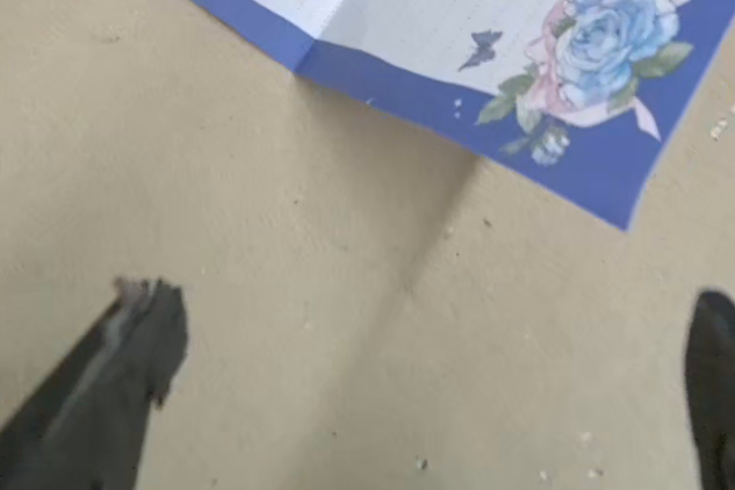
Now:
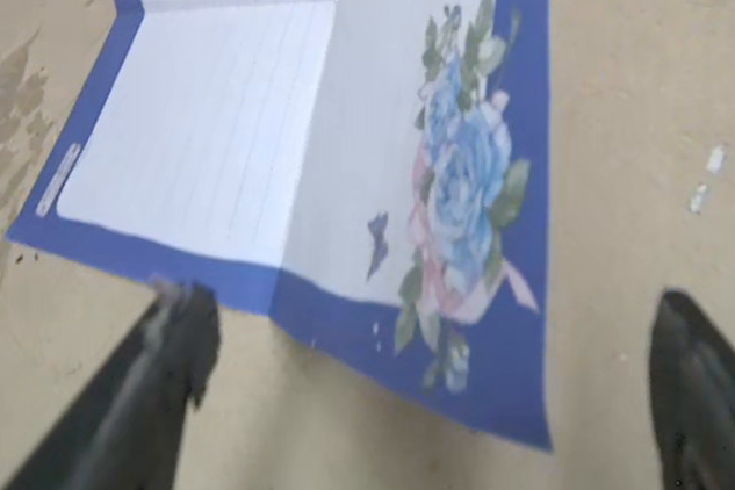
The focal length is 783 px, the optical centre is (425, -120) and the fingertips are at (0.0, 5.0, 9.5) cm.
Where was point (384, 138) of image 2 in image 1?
out of view
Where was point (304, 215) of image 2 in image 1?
[373, 10]
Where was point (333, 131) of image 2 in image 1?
out of view
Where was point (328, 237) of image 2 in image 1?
[414, 32]
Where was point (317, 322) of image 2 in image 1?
[380, 86]
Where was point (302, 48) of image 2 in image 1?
out of view
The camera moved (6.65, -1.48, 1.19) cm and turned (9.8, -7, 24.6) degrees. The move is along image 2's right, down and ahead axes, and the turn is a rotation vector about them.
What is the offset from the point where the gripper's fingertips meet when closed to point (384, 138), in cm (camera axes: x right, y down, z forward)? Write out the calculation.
Same point in image 1: out of view, so can't triangulate
Depth ≈ 16.8 cm
Right of the camera ≈ -0.9 cm
Down from the camera ≈ 5.2 cm
Offset = (right, down, depth) - fingertips = (-0.9, 5.2, 16.8) - (0.0, 5.0, 9.5) = (-0.9, 0.2, 7.3) cm
Between the fingers? no
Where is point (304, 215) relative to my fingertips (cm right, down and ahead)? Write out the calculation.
Same point in image 1: (373, 10)
Lens distortion: small
Corrected for the turn = (373, 10) rotated by (-9.8, 7, -24.6) degrees = (557, 140)
Disparity in x = 557 - 304 = 253 px
Pixels from centre = 557 - 425 = 132 px
Depth = (focal length · move right - pixels from centre · move ahead) / disparity = (783 · 6.65 - 132 · 1.19) / 253 = (5206.95 - 157.08) / 253 = 5049.87 / 253 = 20.0 cm
Right of the camera ≈ -3.1 cm
Down from the camera ≈ 8.0 cm
Offset = (right, down, depth) - fingertips = (-3.1, 8.0, 20.0) - (0.0, 5.0, 9.5) = (-3.1, 3.0, 10.5) cm
Between the fingers? no
